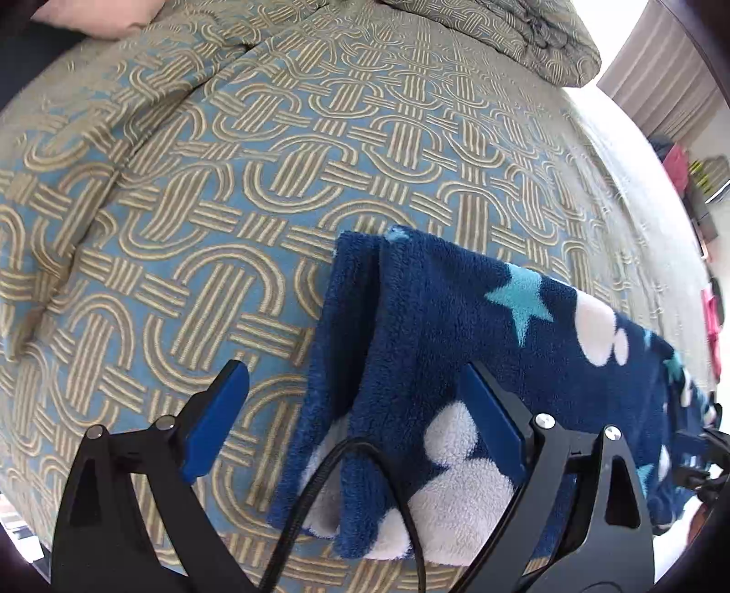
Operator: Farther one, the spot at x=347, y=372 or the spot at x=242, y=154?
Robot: the spot at x=242, y=154
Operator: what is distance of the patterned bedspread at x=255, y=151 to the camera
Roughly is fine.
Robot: 7in
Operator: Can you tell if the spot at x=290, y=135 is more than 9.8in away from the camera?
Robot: no
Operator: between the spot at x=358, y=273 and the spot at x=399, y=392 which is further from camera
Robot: the spot at x=358, y=273
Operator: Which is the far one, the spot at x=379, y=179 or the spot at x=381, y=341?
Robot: the spot at x=379, y=179
